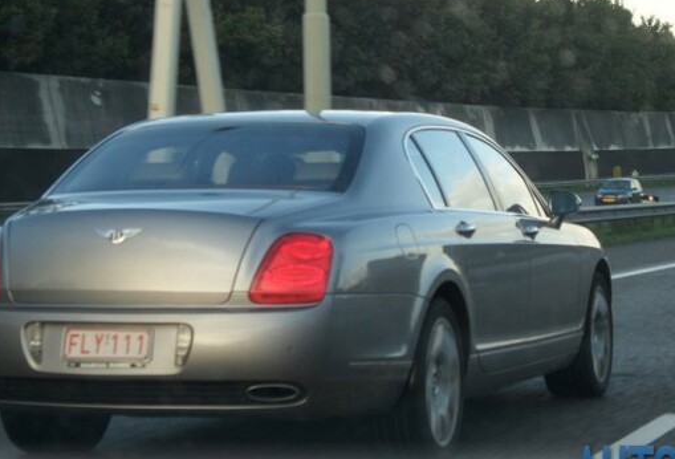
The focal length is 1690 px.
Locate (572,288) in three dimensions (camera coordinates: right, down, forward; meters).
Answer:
(1.25, 0.32, 9.03)

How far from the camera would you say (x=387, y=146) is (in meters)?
7.38

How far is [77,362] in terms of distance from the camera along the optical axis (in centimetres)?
633

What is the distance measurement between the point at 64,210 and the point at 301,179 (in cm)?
102

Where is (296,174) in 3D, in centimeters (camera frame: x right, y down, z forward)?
(-17, -23, 714)

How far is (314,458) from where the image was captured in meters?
7.09

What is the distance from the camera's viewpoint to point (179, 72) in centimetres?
7380

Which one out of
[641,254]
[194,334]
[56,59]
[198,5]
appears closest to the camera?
[194,334]

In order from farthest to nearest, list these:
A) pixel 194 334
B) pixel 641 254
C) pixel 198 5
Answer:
pixel 641 254 → pixel 198 5 → pixel 194 334

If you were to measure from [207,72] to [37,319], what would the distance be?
567 inches

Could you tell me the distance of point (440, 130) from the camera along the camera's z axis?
8.14 m

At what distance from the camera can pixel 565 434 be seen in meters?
8.00

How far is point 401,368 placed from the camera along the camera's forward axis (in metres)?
6.69

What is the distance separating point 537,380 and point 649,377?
0.67 metres

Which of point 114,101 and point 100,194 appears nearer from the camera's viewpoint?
point 100,194

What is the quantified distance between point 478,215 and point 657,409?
1.64m

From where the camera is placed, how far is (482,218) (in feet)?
26.0

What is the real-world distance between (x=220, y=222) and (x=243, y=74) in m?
72.4

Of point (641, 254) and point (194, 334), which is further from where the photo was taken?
point (641, 254)

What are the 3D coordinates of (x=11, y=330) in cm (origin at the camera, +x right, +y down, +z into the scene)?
(-125, 39, 648)

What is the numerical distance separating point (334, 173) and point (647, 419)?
232 cm

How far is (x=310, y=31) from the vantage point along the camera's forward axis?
17796mm

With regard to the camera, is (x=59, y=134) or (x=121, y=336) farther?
(x=59, y=134)
